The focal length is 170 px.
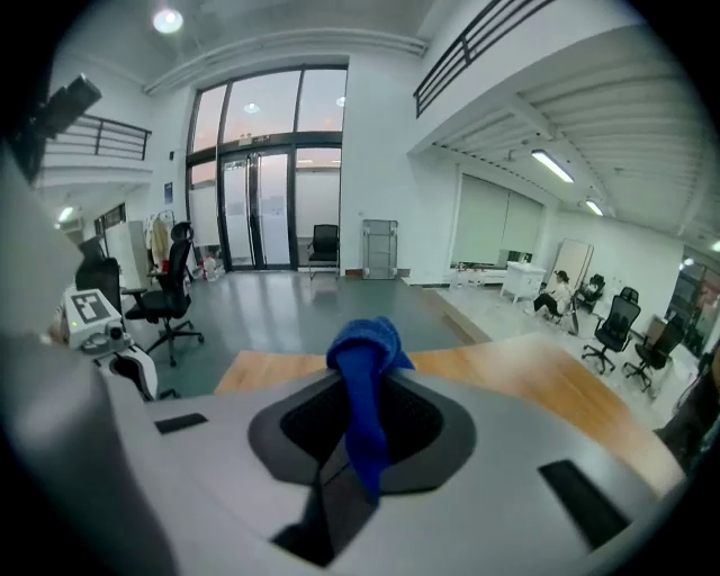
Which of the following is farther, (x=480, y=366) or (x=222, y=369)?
(x=222, y=369)

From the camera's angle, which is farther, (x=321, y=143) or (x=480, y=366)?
(x=321, y=143)

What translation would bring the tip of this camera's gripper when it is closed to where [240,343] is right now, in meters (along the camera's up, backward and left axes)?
(-0.570, -1.362, 1.222)

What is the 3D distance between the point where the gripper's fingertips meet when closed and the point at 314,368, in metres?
0.31

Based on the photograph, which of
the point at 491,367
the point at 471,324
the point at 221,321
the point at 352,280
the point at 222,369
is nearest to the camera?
the point at 491,367

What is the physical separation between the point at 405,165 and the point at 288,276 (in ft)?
10.29

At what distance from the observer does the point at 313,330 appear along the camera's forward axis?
180.7 cm

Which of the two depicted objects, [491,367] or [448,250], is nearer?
[491,367]

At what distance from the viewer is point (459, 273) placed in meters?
3.44

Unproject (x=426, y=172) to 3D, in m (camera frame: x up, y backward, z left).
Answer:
(2.165, -2.883, -1.300)

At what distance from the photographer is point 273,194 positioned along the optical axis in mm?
2993

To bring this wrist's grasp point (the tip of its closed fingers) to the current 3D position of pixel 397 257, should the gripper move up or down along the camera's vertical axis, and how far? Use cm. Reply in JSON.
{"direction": "up", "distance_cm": 57.3}

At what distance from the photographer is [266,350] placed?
144.3cm

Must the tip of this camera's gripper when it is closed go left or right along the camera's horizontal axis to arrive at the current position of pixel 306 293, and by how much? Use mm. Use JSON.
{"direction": "left", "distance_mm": 858}

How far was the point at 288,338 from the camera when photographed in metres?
1.65

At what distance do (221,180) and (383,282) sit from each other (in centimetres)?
403.2

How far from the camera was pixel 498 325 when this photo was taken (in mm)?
2254

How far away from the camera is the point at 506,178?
3037 mm

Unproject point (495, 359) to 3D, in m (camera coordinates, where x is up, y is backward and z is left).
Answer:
(-0.213, -0.375, -0.373)

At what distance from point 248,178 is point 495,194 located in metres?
5.67

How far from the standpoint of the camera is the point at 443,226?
10.769 feet

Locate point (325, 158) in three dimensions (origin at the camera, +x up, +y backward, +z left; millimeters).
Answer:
(2461, -2884, 692)

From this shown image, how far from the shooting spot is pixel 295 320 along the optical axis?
1.96 meters

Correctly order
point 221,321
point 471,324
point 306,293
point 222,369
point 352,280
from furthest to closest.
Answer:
1. point 352,280
2. point 306,293
3. point 471,324
4. point 221,321
5. point 222,369

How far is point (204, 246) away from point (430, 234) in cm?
506.6

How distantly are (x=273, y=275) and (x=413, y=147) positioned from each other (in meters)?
3.54

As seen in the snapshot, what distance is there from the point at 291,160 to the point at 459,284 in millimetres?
4396
